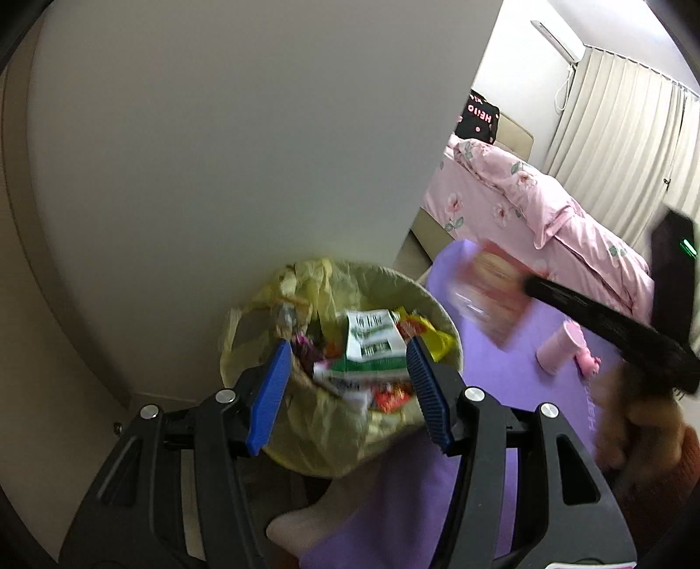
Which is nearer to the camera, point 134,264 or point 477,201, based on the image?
point 134,264

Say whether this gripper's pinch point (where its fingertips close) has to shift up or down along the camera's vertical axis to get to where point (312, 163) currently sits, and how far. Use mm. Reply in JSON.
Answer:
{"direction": "up", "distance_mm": 151}

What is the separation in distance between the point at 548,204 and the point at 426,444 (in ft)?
2.709

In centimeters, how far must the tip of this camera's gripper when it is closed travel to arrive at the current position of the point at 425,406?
5.4

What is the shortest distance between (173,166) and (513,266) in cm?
32.7

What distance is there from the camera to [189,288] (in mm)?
317

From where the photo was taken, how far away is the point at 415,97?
217mm

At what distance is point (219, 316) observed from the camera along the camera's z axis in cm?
36.5

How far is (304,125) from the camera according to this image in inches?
8.65

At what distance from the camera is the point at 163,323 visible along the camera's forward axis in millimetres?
351

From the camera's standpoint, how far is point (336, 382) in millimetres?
202

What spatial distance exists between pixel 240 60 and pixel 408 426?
0.354m

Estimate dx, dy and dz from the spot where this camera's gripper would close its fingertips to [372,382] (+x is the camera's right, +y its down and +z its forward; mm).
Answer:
(20, 48, 75)

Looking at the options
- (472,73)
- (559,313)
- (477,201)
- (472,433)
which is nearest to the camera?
(472,433)

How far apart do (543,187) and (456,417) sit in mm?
938

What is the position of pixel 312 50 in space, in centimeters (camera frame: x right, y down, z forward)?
(-3.1, -20.0, 16.9)

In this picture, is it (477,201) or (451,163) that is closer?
(477,201)

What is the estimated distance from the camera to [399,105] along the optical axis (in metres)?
0.222

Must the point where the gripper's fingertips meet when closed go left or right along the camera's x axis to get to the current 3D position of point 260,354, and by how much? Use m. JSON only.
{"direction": "left", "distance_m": 0.095}

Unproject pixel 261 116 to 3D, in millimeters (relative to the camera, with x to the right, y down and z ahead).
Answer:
(-78, -149, 204)

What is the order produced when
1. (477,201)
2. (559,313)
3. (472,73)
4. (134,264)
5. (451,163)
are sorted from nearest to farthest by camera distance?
(472,73) → (134,264) → (559,313) → (477,201) → (451,163)

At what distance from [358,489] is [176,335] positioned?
1.190 ft

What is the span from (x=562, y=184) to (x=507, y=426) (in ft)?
10.199

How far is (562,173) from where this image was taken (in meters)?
1.979

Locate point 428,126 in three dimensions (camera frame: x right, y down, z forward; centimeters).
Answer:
(8.5, -16.2, 24.3)

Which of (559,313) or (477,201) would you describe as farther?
(477,201)

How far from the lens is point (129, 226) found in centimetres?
23.5
